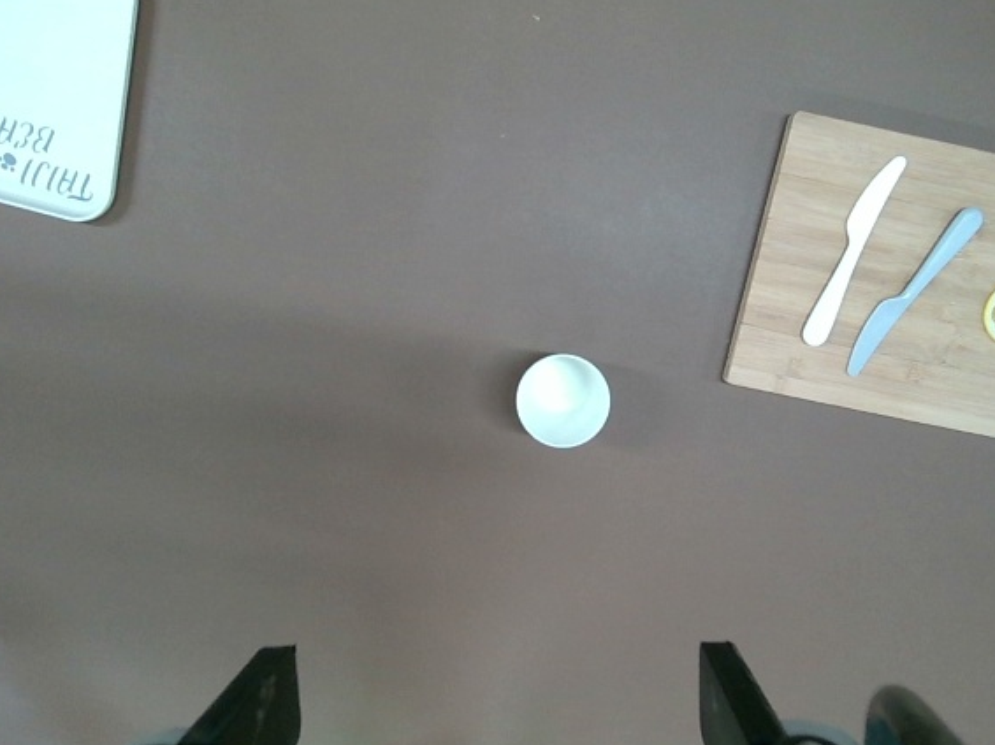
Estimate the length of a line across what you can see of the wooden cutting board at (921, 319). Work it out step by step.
Physical size ≈ 24.1 cm
Edge pixels: (900, 418), (958, 146)
Size in pixels = √((958 - 900)² + (418 - 146)²) = 278 px
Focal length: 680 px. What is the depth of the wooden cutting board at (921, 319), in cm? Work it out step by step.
Distance from the camera = focal length · physical size / size in pixels = 680 · 24.1 / 278 = 58.9 cm
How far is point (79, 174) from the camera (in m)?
0.59
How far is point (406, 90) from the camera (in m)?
0.58
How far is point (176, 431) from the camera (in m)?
0.64
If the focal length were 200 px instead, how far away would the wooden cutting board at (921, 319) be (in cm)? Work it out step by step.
Distance from the camera = focal length · physical size / size in pixels = 200 · 24.1 / 278 = 17.3 cm
